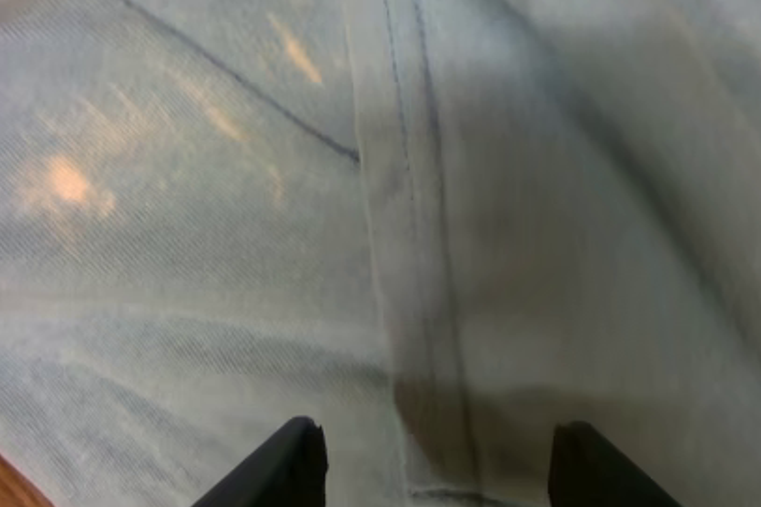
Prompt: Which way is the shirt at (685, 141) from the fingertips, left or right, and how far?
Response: Right: 4.6cm.

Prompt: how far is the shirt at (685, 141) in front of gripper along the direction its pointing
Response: 3.8cm.

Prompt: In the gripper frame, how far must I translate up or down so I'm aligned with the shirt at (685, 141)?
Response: Up: 3.9cm.

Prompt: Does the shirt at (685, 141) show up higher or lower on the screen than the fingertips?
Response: Higher.

